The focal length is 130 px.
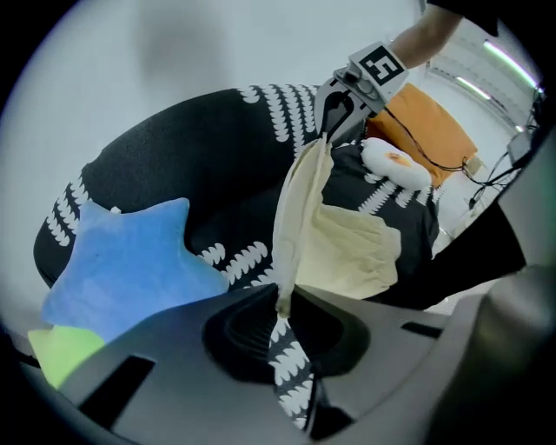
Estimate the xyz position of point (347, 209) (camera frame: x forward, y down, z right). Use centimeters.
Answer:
(30.9, -3.1, 17.0)

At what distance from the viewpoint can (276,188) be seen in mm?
381

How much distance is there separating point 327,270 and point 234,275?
17.4 centimetres

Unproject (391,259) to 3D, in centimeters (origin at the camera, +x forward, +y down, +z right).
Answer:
(22.6, 8.2, 24.0)

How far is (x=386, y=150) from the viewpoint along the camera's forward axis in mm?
408

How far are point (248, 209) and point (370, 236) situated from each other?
294 millimetres

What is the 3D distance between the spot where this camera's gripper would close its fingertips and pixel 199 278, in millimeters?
147

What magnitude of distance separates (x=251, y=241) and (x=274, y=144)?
0.27 metres

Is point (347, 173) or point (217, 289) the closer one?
point (217, 289)

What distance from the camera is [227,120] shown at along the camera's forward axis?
241 millimetres

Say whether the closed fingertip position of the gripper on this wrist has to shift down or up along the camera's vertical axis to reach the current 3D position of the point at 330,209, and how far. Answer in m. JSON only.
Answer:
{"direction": "up", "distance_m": 0.084}

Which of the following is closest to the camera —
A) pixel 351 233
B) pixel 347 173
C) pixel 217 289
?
pixel 217 289

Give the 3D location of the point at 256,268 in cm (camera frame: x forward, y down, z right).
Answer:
(24.5, 9.1, -4.5)

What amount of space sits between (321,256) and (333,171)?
0.30m

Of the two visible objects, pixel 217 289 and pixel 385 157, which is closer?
pixel 217 289

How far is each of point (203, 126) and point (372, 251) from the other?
1.436 feet

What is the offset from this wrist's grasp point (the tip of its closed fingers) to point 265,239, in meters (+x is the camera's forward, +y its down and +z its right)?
(0.176, -0.014, -0.040)

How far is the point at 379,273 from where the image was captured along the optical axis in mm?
210

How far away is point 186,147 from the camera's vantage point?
217 millimetres

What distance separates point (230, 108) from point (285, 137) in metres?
0.18

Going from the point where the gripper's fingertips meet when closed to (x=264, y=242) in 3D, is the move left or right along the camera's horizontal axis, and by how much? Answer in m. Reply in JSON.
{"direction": "left", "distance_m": 0.041}

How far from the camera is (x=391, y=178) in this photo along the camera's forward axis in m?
0.38

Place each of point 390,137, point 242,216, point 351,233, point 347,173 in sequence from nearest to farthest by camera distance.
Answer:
point 351,233 < point 242,216 < point 347,173 < point 390,137

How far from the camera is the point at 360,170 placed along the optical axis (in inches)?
15.83

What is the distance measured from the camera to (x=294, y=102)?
307 mm

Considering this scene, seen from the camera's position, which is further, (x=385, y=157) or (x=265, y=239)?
(x=385, y=157)

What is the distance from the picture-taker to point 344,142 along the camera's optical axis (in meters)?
0.53
